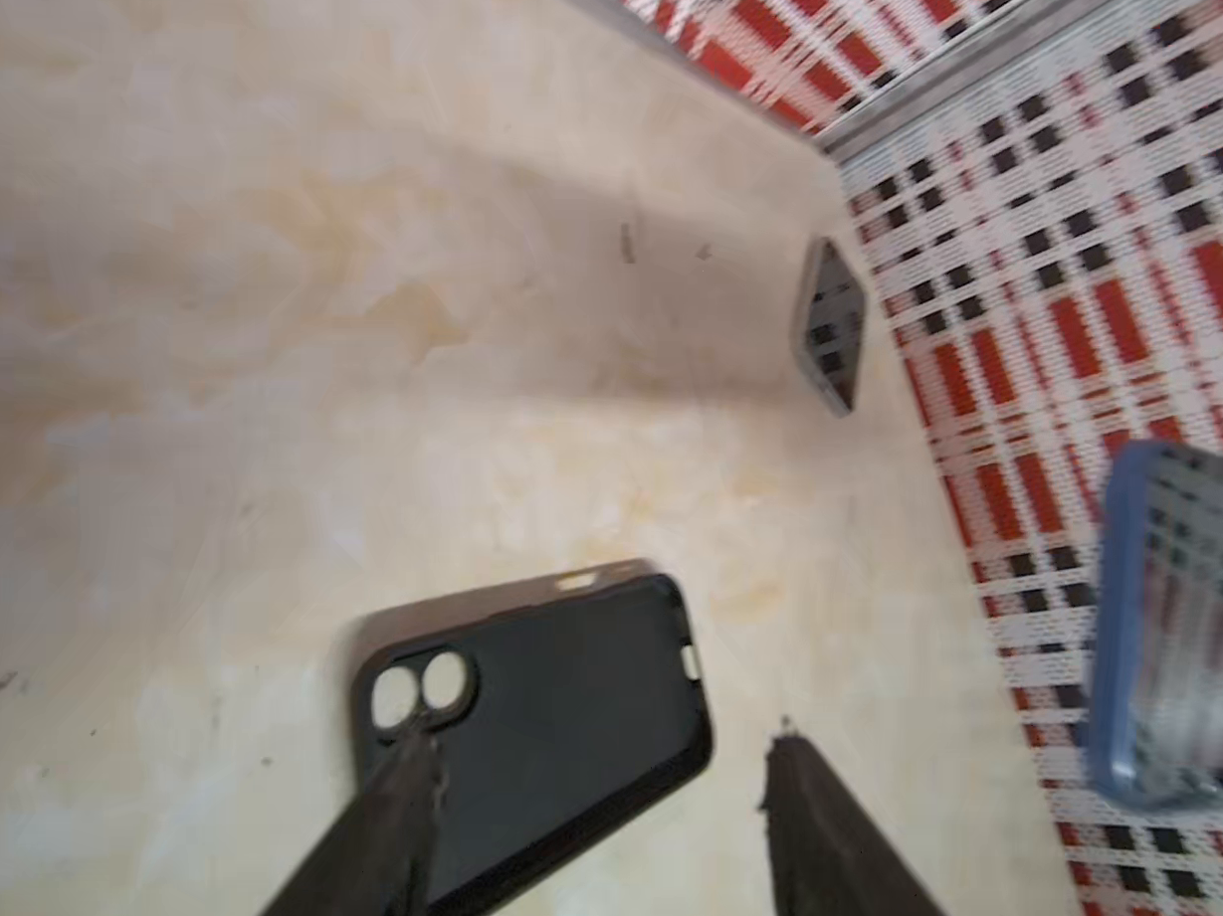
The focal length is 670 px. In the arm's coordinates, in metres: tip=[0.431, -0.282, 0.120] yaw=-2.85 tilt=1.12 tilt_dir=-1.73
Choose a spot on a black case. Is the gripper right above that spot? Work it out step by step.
Black case: at (577, 732)
Going straight down, the gripper lands at: (285, 779)
Error right in the image ~ 0.100 m
Error up in the image ~ 0.013 m
Image right, in the arm's axes = (cos(yaw), sin(yaw)) = (cos(-2.85), sin(-2.85)) = (-0.958, -0.287)
Image up, in the arm's axes = (-sin(yaw), cos(yaw)) = (0.287, -0.958)
Move = error right * image right + error up * image up = 0.100 * (-0.958, -0.287) + 0.013 * (0.287, -0.958) = (-0.092, -0.041) m
New position = tip + move = (0.431, -0.282) + (-0.092, -0.041) = (0.339, -0.323) m
Distance to move = sqrt((-0.092)**2 + (-0.041)**2) = 0.101 m
Lined up (within 0.02 m)? 0.101 >= 0.02, so no
